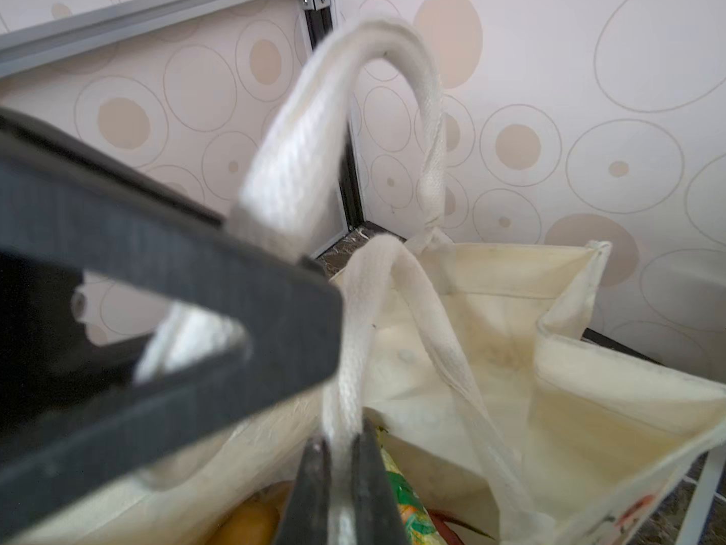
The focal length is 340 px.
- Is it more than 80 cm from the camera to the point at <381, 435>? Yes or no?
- no
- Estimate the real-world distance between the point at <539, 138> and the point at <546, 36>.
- 10.4 cm or so.
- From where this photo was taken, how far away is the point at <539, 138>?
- Maybe 42.6 cm.
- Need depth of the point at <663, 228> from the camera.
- About 39.2 cm from the camera.
